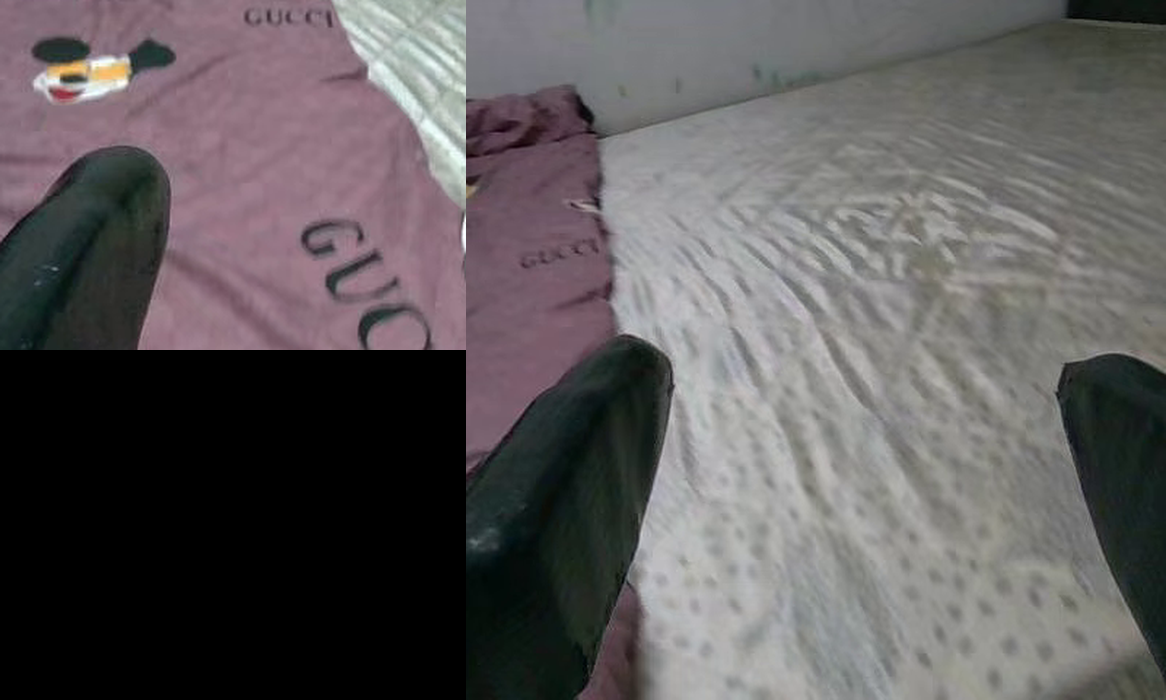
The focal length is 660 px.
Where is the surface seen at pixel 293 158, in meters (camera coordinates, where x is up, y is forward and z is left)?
(0.014, 0.522, -0.049)

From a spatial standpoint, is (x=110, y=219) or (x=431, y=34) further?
(x=431, y=34)

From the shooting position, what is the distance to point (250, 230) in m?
0.450

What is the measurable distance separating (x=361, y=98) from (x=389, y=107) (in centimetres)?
2.8

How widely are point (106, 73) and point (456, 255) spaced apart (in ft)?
1.250

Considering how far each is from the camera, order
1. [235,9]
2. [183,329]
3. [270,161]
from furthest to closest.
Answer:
[235,9] > [270,161] > [183,329]

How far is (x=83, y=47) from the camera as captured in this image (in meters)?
0.689

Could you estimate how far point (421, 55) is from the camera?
71.1cm

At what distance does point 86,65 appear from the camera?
0.656 m

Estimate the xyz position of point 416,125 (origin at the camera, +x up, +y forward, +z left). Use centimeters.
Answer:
(4.6, 59.2, -17.0)

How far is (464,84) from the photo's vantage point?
0.658 metres

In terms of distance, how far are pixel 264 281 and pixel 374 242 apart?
0.261ft

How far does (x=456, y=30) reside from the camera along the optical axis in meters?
0.773

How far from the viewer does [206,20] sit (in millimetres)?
735

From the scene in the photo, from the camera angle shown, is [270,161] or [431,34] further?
[431,34]

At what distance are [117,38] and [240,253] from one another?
1.177 ft

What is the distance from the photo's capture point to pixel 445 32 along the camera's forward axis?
76.2cm

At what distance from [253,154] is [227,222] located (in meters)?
0.087

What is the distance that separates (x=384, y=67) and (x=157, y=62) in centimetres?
23.6

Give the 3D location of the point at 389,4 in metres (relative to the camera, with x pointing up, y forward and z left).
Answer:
(0.226, 0.838, -0.205)

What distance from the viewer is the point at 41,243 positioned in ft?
0.242

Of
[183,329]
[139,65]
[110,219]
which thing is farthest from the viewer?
[139,65]

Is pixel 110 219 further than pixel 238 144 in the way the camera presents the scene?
No
